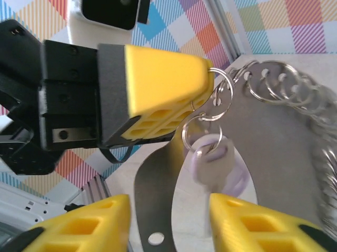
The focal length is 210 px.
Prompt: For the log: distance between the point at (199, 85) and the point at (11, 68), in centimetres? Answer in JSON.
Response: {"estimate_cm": 16.6}

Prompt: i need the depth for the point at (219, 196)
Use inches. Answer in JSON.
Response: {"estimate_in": 3.3}

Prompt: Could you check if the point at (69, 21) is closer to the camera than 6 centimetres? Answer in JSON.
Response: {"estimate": false}

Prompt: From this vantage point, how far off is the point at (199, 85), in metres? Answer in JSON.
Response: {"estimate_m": 0.089}

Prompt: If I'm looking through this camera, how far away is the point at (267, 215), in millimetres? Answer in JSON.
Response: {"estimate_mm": 70}

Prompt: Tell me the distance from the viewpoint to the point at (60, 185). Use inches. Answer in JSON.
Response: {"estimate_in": 27.9}

